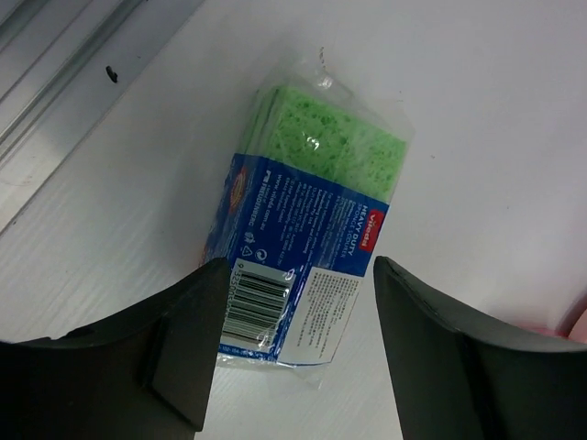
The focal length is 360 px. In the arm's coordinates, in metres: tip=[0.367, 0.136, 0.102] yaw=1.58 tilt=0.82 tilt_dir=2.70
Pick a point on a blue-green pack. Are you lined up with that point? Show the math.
Blue-green pack: pixel (313, 212)
Spot straight below the gripper: (288, 258)
Offset right in the picture ≈ 0.011 m
Offset up in the picture ≈ 0.021 m
Picture right, in the arm's axes = (cos(yaw), sin(yaw)) = (cos(1.58), sin(1.58)) = (-0.009, 1.000)
Picture up, in the arm's axes = (-sin(yaw), cos(yaw)) = (-1.000, -0.009)
Move = offset right × picture right + offset up × picture up = 0.011 × (-0.009, 1.000) + 0.021 × (-1.000, -0.009) = (-0.021, 0.011) m
Goal = tip + move = (0.367, 0.136) + (-0.021, 0.011) = (0.346, 0.147) m
Distance to move = √((-0.021)² + 0.011²) = 0.024 m
Lined up (within 0.02 m)? 0.024 ≥ 0.02, so no
